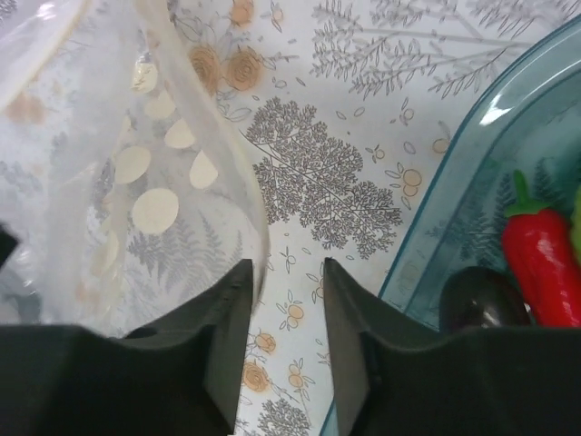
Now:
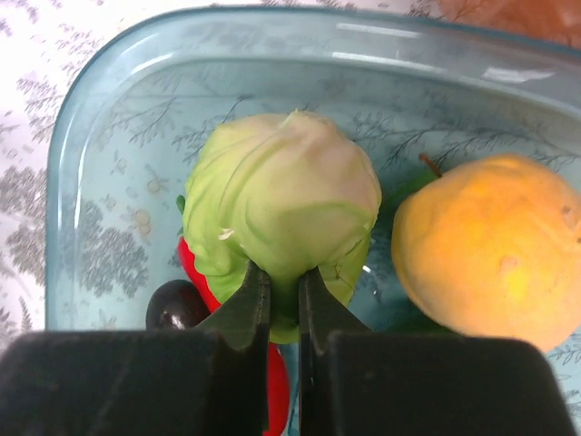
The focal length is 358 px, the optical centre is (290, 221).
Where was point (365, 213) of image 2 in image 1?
out of view
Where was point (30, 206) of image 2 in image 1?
[282, 141]
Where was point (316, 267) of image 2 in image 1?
moved
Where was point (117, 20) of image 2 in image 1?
out of view
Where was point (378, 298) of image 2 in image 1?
out of view
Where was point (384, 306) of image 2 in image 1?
out of view
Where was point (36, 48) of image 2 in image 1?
out of view
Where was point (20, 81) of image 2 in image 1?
[318, 8]
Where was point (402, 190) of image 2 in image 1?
out of view
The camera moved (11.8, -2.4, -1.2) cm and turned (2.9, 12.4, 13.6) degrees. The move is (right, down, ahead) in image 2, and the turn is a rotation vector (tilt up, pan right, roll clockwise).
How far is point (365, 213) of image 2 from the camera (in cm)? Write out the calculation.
Same point in image 1: out of view, so can't triangulate
Depth ≈ 12.2 cm
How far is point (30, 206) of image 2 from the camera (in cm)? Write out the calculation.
Same point in image 1: (282, 141)
Lens distortion: small
Corrected for the turn = (282, 141) rotated by (-2.9, -12.4, -13.6) degrees = (187, 171)
Disparity in x = 187 - 30 = 157 px
Pixels from centre = 187 - 290 = -103 px
Depth = (focal length · move right - pixels from centre · move ahead) / disparity = (358 · 11.8 - (-103) · (-1.2)) / 157 = (4224.4 - 123.6) / 157 = 4100.8 / 157 = 26.1 cm
